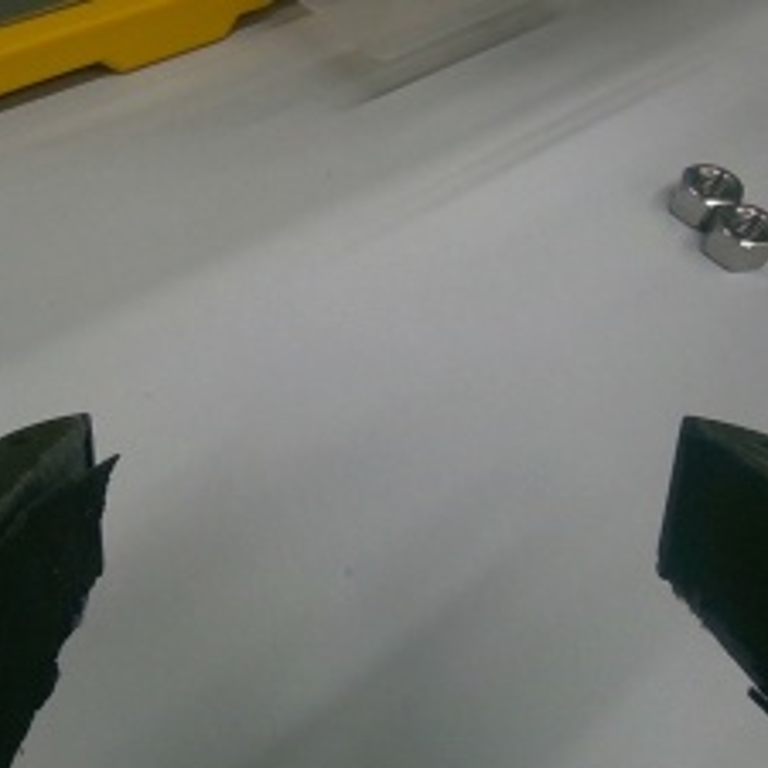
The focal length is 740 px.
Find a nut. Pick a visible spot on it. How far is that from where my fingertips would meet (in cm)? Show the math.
Where the fingertips would meet: pixel (380, 459), depth ≈ 11.4 cm
Nut: pixel (742, 240), depth ≈ 25.1 cm
Forward = object depth − fingertip depth = 25.1 − 11.4 = 13.7 cm
Right of the fingertips ≈ 13.5 cm
Down from the fingertips ≈ -6.5 cm
Total distance = √(forward² + right² + down²) = √(13.7² + 13.5² + (-6.5)²) = 20.3 cm
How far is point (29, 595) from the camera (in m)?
0.078
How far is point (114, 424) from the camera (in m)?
0.215
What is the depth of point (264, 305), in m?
0.242
